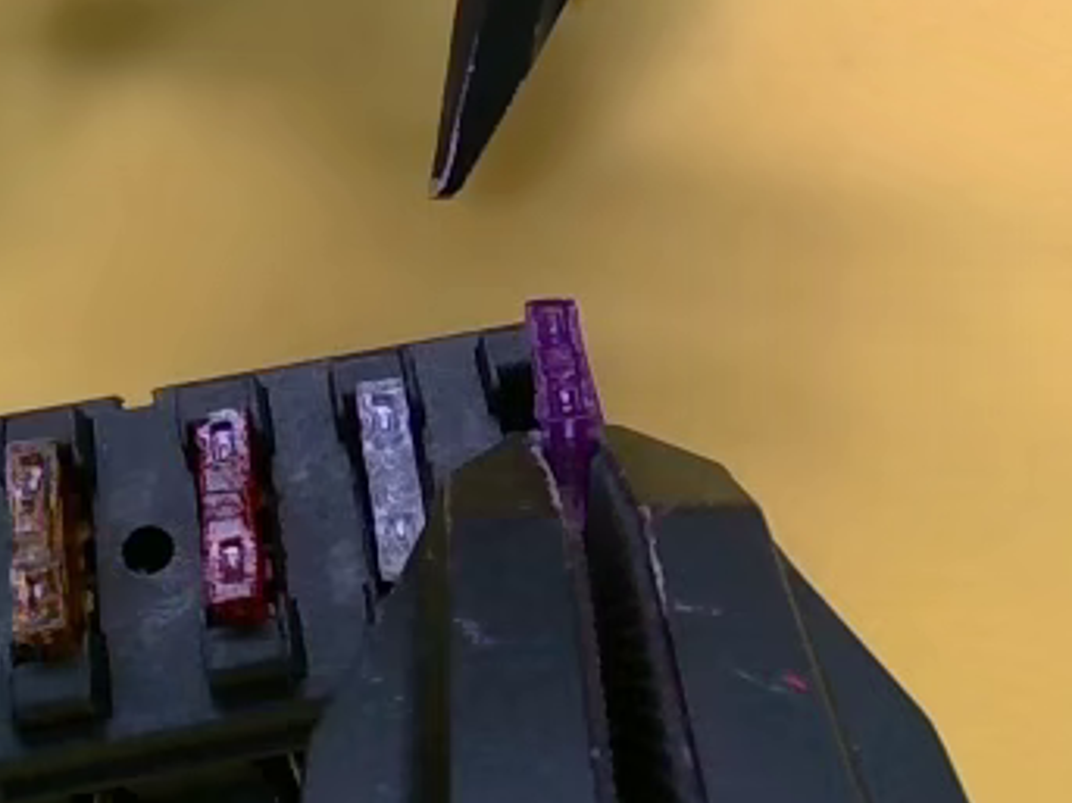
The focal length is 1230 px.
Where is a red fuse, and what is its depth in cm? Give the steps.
Pixel: (235, 570)
Edges: (221, 410), (242, 622)
Apparent span = √((242 − 221)² + (622 − 410)²) = 213 px
True span ≈ 2.2 cm
Distance from the camera = focal length × true span ÷ apparent span = 1230 × 2.2 ÷ 213 = 12.7 cm
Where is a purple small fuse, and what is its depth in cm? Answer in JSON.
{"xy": [564, 385], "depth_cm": 10.8}
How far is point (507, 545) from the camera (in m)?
0.075
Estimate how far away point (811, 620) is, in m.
0.072
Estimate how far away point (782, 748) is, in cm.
6.3
